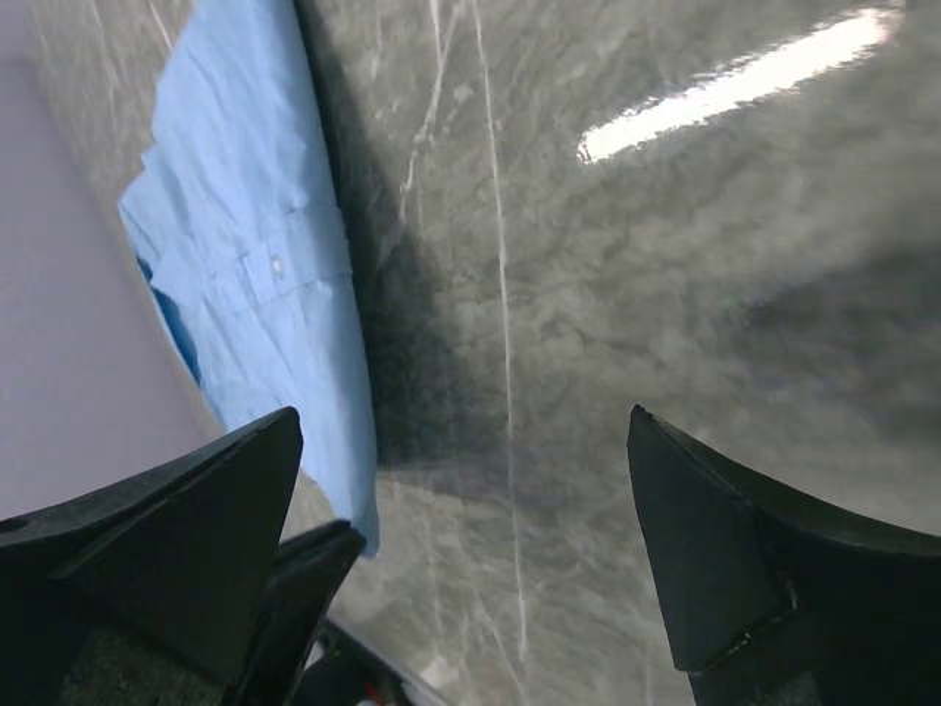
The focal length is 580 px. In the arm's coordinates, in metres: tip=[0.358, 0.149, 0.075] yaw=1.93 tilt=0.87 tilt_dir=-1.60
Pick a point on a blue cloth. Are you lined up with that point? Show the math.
Blue cloth: at (230, 212)
Where the gripper would land if lowered straight down: (616, 333)
Gap right in the picture ≈ -0.235 m
Gap up in the picture ≈ -0.013 m, ignoring height (the point only appears above the landing spot because of the viewpoint)
Picture right, in the arm's axes = (cos(yaw), sin(yaw)) = (cos(1.93), sin(1.93)) = (-0.352, 0.936)
Picture up, in the arm's axes = (-sin(yaw), cos(yaw)) = (-0.936, -0.352)
Move = gap right × picture right + gap up × picture up = -0.235 × (-0.352, 0.936) + (-0.013) × (-0.936, -0.352) = (0.095, -0.215) m
Goal = tip + move = (0.358, 0.149) + (0.095, -0.215) = (0.453, -0.066) m
Distance to move = √(0.095² + (-0.215)²) = 0.235 m
Lined up (within 0.02 m)? 0.235 ≥ 0.02, so no
